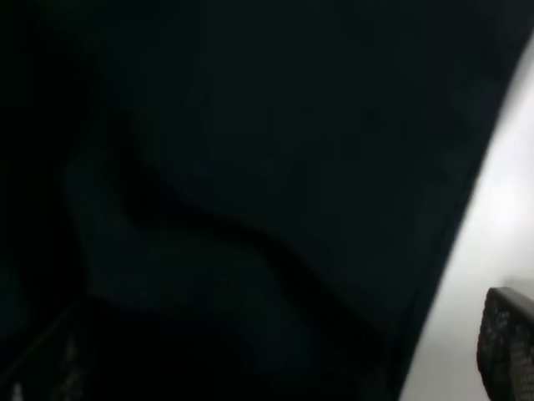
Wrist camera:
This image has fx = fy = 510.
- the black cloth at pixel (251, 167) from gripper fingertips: 4 centimeters
